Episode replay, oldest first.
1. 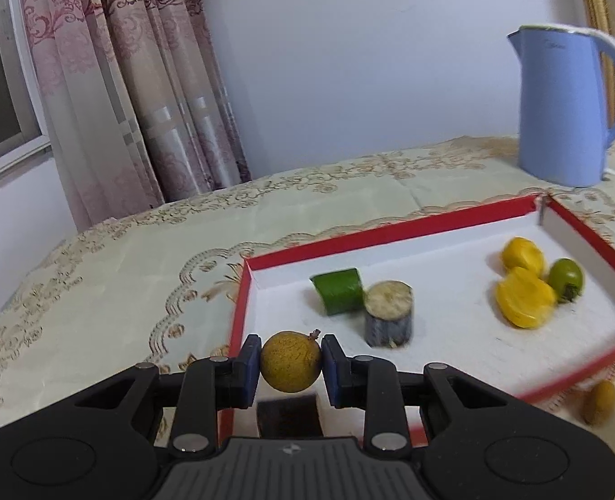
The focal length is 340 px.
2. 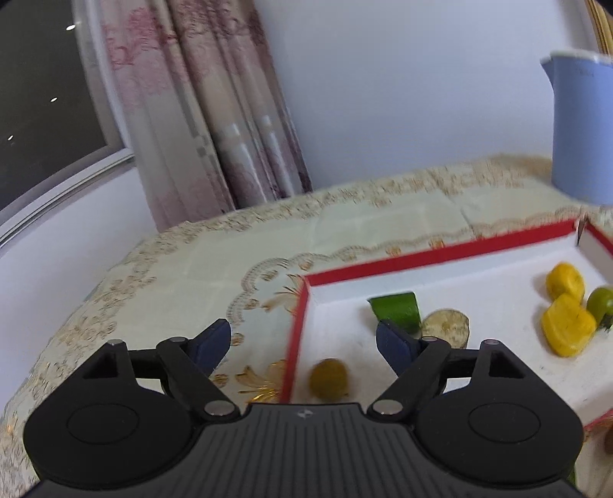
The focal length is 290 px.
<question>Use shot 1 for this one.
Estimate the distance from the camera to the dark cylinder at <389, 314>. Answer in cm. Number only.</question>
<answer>21.2</answer>
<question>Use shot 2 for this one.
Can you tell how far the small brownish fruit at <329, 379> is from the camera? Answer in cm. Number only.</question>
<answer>17.7</answer>
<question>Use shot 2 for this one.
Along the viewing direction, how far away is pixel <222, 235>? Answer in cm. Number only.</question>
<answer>49.9</answer>
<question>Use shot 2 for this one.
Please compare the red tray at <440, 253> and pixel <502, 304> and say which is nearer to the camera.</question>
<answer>pixel <502, 304></answer>
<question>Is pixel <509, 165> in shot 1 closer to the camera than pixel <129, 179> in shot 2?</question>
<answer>Yep.</answer>
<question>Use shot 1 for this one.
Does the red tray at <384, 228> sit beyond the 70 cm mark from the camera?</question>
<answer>Nope.</answer>
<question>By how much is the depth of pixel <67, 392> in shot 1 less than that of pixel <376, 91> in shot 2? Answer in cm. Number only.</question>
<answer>72.6</answer>
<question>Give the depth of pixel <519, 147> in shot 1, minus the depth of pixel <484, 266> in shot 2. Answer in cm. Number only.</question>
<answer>20.1</answer>
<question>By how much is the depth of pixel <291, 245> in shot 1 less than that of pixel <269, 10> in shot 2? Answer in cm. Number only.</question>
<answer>51.5</answer>
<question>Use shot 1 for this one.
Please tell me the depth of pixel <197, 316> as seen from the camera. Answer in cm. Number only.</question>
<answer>30.3</answer>
